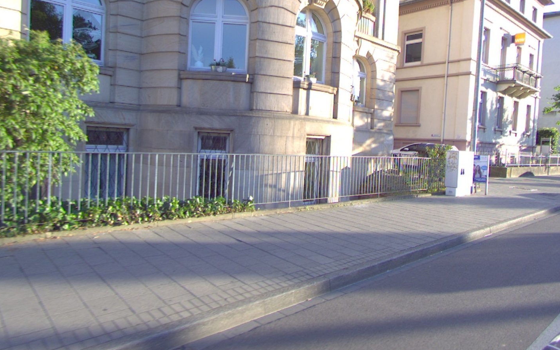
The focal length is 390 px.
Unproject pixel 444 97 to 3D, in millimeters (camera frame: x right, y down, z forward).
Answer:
(9541, -4392, 23466)

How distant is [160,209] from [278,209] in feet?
8.23

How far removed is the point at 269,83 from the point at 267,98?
35cm

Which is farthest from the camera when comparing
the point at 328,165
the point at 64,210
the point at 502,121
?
the point at 502,121

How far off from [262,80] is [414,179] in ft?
27.2

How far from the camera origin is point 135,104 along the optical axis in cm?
916

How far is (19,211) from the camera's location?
4647 millimetres

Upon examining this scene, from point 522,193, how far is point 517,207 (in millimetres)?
4021

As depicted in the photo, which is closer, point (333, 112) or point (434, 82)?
point (333, 112)

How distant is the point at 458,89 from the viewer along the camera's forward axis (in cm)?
2295

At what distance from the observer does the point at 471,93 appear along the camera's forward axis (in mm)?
22357

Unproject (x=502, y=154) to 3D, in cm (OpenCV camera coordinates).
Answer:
(1422, -132, 2642)

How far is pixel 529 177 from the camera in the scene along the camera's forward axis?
2092 centimetres

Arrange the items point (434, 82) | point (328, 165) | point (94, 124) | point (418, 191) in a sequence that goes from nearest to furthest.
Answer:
point (94, 124) → point (328, 165) → point (418, 191) → point (434, 82)

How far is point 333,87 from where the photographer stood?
10.4 m

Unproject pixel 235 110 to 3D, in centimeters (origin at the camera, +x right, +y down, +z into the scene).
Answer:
(-102, -142, 893)

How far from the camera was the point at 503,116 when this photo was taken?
2633 cm

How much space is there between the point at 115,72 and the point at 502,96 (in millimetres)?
25301

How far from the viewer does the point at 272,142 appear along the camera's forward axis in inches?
365

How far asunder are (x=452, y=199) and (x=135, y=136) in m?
8.42

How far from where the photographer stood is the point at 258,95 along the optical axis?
357 inches

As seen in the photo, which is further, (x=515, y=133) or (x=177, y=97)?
(x=515, y=133)
